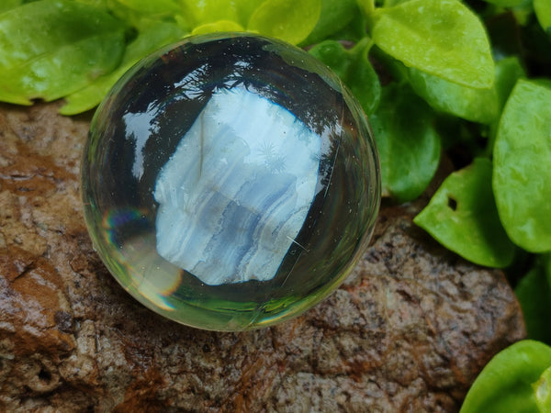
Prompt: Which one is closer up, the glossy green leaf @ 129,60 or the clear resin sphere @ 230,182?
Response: the clear resin sphere

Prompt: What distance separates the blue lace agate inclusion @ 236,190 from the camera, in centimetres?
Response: 13.9 cm

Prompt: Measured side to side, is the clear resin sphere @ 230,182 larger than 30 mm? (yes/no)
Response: yes

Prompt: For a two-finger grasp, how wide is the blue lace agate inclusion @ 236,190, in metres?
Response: 0.029 m

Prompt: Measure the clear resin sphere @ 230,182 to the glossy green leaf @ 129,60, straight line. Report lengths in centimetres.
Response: 6.9 cm

